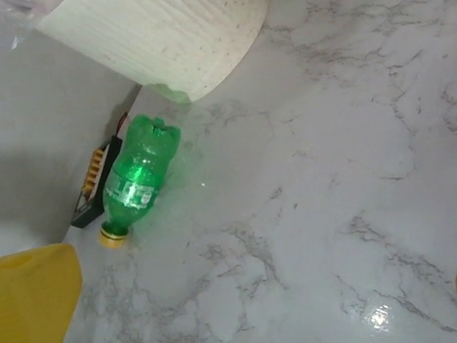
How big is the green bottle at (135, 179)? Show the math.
Real size ≈ 16.2 cm
Endpoints: (107, 247), (160, 119)
Size in pixels = √((160 - 107)² + (247 - 119)²) = 139 px
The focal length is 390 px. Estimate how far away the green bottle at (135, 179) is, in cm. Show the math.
Depth = focal length × real size / size in pixels = 390 × 16.2 / 139 = 45.5 cm
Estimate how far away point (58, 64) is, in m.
0.703
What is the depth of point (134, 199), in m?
0.432
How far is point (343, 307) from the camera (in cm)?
22.9
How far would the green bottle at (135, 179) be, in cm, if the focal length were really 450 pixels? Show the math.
Depth = focal length × real size / size in pixels = 450 × 16.2 / 139 = 52.4 cm
